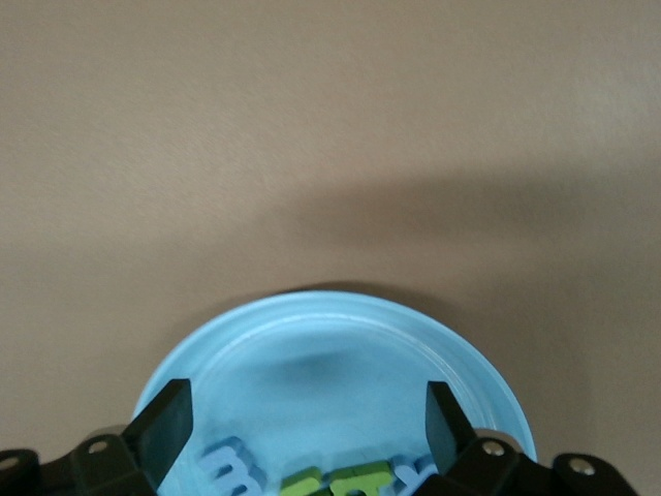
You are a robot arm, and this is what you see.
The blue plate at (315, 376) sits 4.2 cm from the gripper's fingertips.
